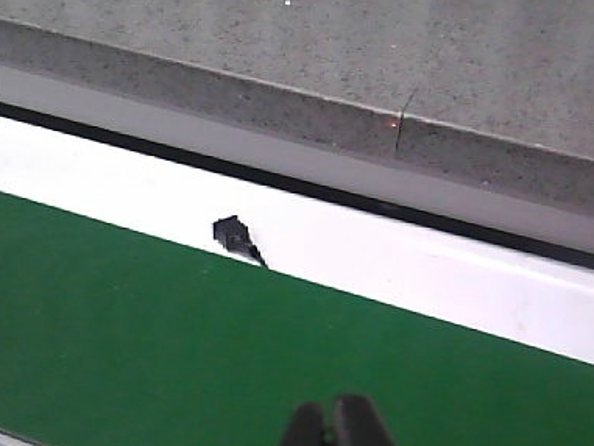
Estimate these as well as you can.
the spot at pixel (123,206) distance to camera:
595 millimetres
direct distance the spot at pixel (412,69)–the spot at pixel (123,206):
247 millimetres
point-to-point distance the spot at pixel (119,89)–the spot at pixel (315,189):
174 millimetres
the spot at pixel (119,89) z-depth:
620 millimetres
